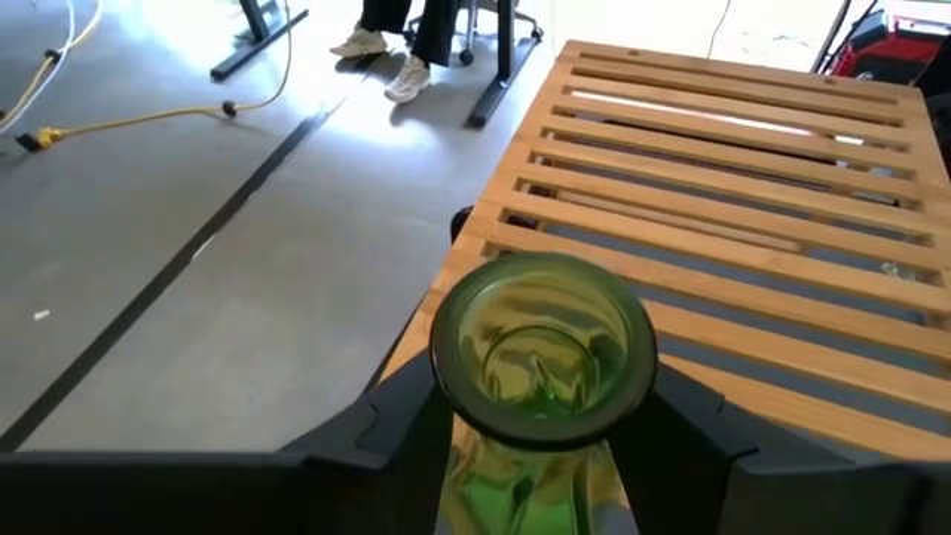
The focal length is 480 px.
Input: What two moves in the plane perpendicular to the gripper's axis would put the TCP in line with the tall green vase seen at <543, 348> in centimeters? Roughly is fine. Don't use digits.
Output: Right by zero centimetres and up by one centimetre
